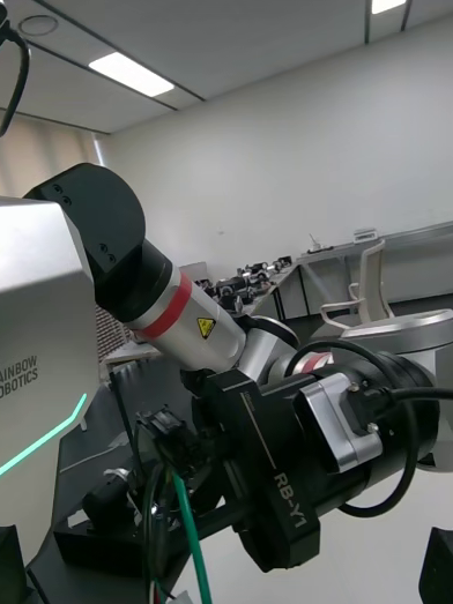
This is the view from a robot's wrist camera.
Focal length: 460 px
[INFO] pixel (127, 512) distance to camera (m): 1.94
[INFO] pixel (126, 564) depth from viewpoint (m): 1.78
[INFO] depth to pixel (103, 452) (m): 2.91
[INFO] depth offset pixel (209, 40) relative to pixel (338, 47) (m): -0.70
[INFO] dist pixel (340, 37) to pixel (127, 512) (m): 4.34
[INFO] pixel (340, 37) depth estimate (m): 4.25
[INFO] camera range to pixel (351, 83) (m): 4.61
